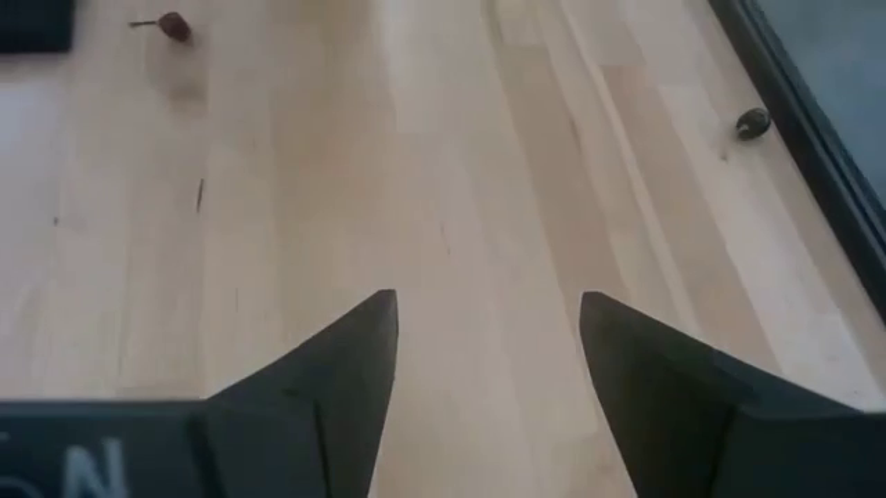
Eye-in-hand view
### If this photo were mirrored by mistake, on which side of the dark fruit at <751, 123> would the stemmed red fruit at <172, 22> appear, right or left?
right

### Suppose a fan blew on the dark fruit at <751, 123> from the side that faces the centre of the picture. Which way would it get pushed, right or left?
right

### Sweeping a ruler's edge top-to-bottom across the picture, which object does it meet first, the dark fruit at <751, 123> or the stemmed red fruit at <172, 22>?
the stemmed red fruit

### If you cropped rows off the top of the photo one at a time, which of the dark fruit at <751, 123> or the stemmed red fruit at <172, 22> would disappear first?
the stemmed red fruit

